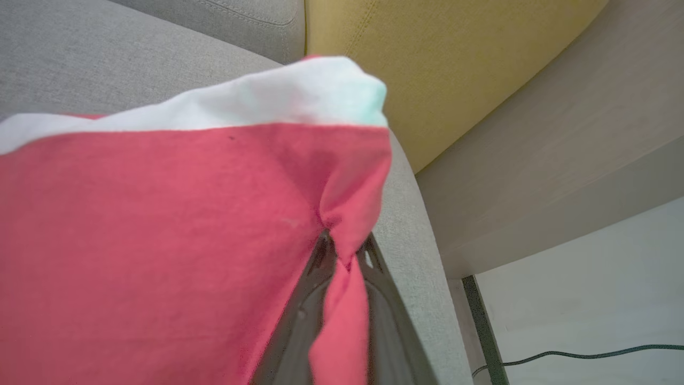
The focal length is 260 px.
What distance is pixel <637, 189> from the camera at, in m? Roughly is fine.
The camera is 0.36 metres from pixel <637, 189>.

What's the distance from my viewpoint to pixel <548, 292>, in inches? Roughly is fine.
The depth is 21 inches.

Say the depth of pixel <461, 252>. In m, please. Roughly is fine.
Its depth is about 0.54 metres.

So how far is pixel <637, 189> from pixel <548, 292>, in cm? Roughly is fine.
roughly 27 centimetres

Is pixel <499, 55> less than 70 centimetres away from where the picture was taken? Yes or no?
yes

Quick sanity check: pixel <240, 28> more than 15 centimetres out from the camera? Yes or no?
yes

